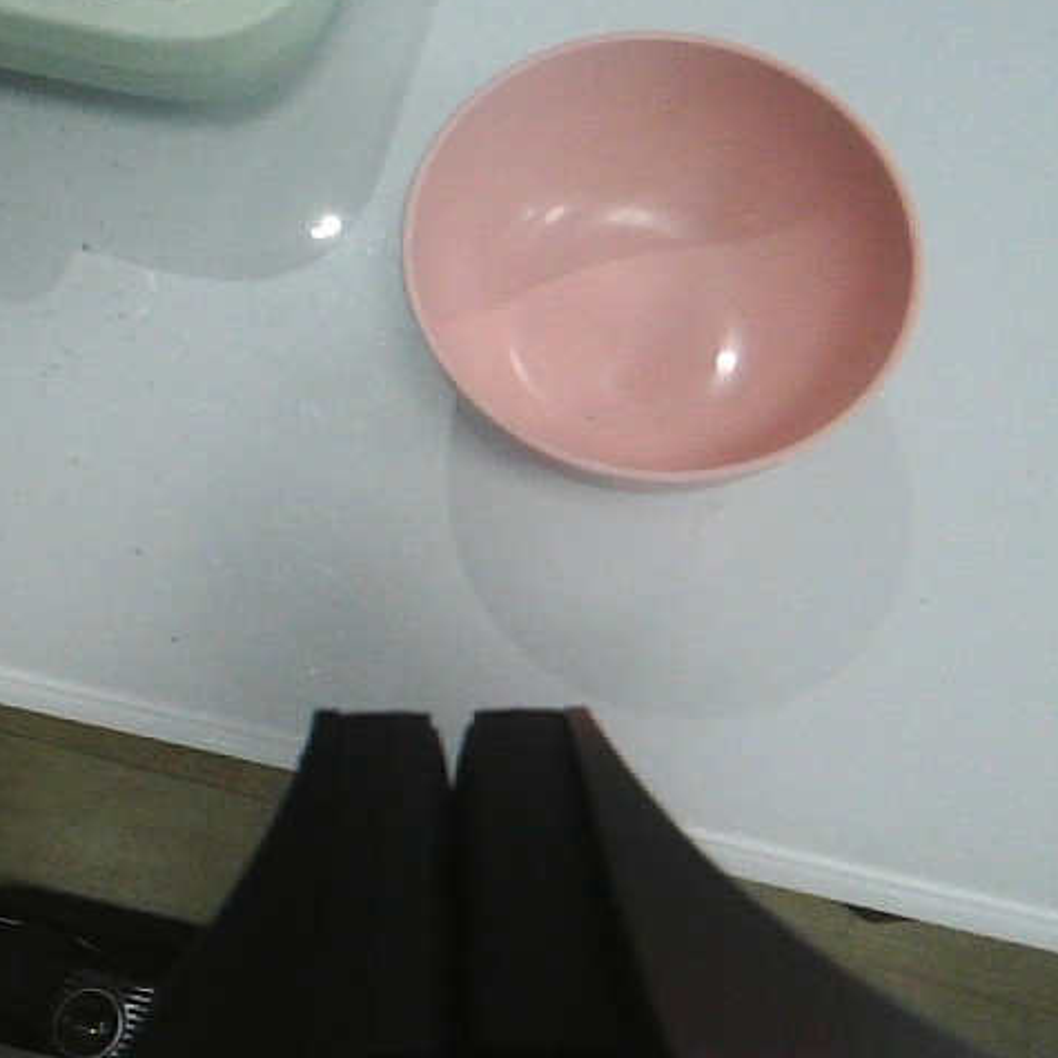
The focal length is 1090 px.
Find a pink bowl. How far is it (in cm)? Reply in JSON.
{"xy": [664, 250], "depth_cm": 33.4}
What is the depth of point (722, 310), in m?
0.325
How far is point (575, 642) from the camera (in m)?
0.314
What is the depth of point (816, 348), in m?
0.311
